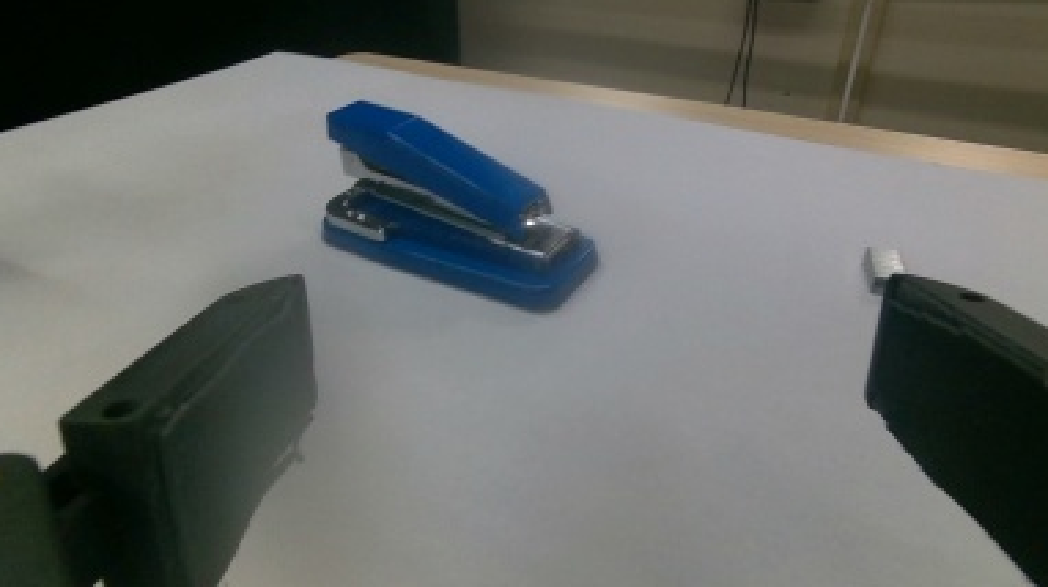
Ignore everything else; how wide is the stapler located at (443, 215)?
5.9 cm

